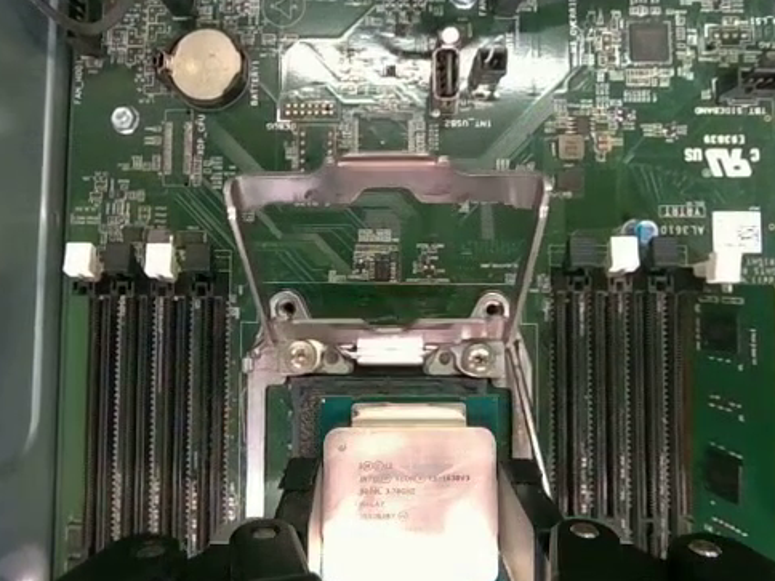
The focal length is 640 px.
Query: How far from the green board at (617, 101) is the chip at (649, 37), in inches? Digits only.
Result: 0.8
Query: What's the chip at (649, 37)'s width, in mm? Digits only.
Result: 12
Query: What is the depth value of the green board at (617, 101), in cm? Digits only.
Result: 17.4
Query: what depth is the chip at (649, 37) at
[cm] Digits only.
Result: 17.5
